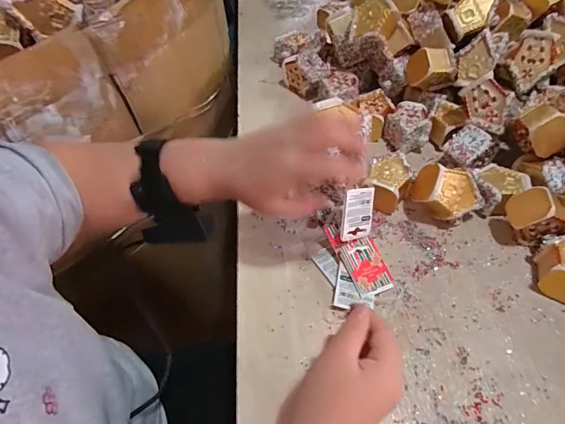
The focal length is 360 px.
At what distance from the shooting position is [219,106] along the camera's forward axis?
0.713m

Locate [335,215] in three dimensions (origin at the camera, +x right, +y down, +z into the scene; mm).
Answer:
(66, 6, 434)

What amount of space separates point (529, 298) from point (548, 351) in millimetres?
63

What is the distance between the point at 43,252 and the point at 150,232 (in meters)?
0.130

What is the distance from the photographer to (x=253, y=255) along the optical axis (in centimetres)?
44.2

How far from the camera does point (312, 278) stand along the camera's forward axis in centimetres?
41.6

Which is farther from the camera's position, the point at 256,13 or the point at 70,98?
the point at 256,13

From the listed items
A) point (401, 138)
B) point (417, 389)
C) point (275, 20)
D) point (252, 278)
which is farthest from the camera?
point (275, 20)

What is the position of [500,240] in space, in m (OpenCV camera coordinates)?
(0.283, 0.037, 0.442)

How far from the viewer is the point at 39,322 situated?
25.5 centimetres

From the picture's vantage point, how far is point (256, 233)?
0.466 metres

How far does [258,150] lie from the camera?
328mm

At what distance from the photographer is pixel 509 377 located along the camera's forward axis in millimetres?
328

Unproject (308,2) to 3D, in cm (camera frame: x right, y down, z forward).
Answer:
(7.4, -53.2, 97.7)

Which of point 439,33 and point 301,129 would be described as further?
point 439,33

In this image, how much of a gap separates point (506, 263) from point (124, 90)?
0.536 m

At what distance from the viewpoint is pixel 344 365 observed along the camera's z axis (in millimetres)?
250

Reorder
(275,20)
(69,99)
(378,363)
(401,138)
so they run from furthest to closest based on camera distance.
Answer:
(275,20) → (401,138) → (69,99) → (378,363)

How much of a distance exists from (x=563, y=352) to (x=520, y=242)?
0.469ft

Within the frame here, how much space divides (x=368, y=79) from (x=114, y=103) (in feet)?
1.393

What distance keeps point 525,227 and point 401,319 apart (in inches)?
7.53

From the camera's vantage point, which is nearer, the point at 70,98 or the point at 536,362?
the point at 536,362

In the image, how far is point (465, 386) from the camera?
32.6 centimetres
